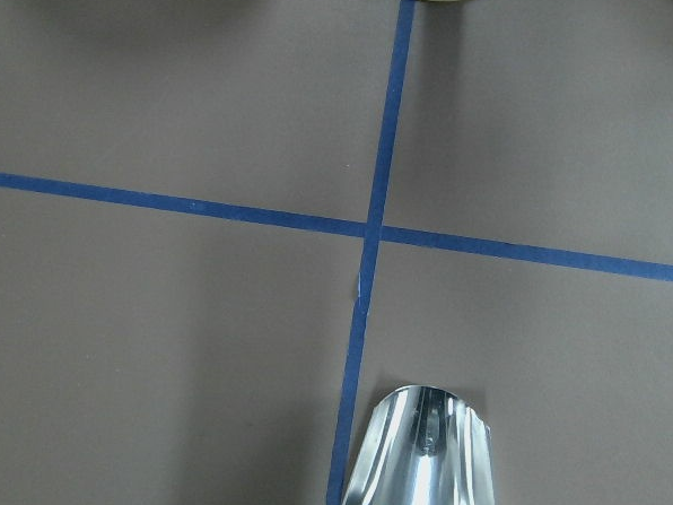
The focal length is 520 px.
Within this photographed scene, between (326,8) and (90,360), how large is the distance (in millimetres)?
290

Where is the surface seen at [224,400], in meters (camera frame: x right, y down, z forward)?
(-0.075, 0.099, 0.349)

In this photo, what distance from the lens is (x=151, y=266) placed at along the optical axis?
0.357 meters

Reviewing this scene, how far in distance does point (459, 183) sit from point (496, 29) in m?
0.105

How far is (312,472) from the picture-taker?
0.343 metres

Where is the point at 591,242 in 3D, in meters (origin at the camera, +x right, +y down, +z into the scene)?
(0.163, -0.006, 0.335)

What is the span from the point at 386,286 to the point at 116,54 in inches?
9.75

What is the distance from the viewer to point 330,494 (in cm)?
34.2

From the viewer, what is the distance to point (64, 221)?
0.363m

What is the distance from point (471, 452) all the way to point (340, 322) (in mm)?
113

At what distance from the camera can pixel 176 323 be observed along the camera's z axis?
13.94 inches

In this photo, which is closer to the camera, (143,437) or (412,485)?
(412,485)

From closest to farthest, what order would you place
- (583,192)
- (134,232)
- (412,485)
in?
(412,485) → (583,192) → (134,232)

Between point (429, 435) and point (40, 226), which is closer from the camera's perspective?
point (429, 435)

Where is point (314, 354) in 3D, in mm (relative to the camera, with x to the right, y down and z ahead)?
(-15, 67, 346)

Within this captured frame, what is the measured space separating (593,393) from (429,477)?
0.384 ft

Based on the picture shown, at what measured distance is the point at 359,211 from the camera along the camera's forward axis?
0.347 metres

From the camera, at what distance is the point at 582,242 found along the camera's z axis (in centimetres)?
33.6

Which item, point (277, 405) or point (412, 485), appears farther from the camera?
point (277, 405)

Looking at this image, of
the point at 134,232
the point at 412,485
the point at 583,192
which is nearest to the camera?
the point at 412,485

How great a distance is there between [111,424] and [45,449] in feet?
0.165

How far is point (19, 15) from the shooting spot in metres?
0.371

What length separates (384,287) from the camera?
1.130ft
